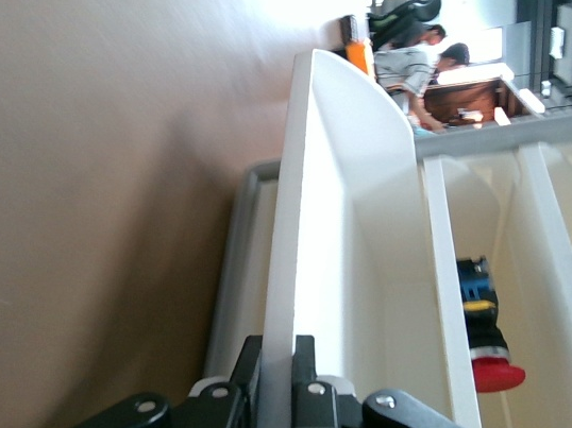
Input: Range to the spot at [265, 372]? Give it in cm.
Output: Close to 14.8 cm.
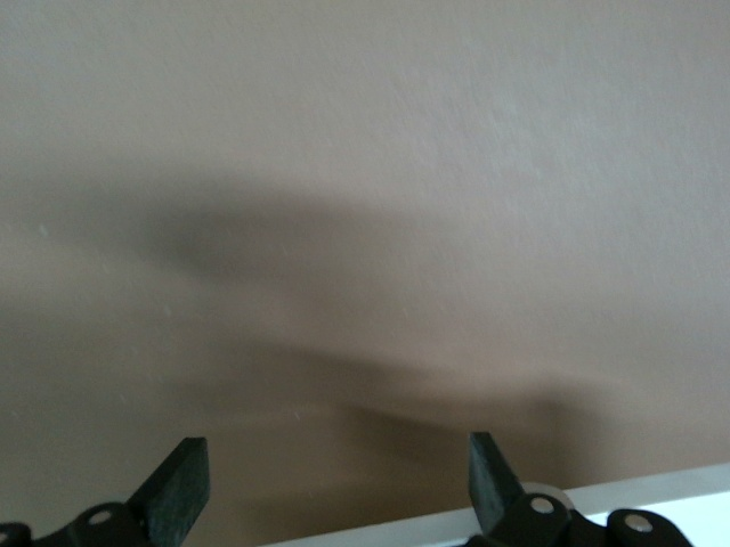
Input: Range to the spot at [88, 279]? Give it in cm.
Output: Close to 20.4 cm.
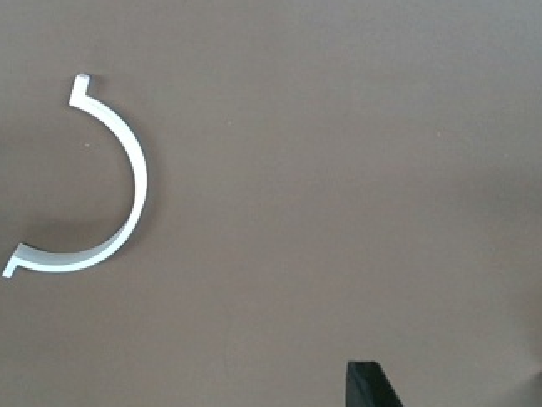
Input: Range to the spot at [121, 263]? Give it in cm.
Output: Close to 59.4 cm.
